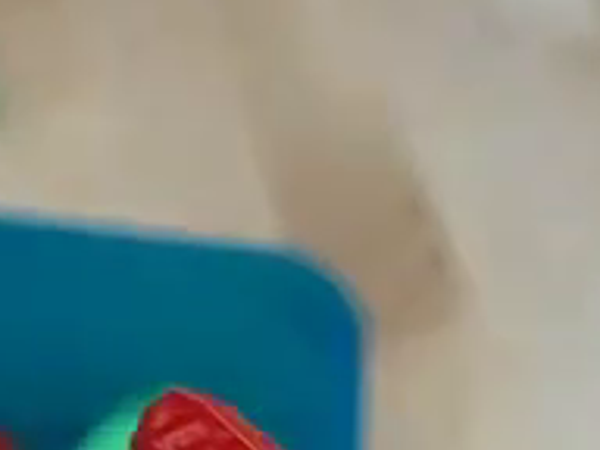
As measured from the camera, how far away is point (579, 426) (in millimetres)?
275

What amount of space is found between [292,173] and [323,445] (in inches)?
5.09

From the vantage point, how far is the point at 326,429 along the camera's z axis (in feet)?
0.655

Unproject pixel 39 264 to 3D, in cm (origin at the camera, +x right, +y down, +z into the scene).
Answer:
(-5.4, 0.8, 20.4)

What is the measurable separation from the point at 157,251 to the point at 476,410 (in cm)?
11.2

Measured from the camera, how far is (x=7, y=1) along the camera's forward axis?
34.0 centimetres

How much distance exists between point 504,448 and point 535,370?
0.027 meters

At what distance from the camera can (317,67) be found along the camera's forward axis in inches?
13.63

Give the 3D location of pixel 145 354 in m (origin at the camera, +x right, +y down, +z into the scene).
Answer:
(-0.034, 0.028, 0.216)

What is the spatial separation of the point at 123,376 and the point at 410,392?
0.086 m

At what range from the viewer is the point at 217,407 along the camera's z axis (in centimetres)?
10.2

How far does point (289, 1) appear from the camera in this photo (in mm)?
365

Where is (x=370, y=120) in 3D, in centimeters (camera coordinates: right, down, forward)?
(2.0, -3.2, 33.4)

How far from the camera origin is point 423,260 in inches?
11.86

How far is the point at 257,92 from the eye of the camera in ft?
1.095

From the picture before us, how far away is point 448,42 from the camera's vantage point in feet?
1.200
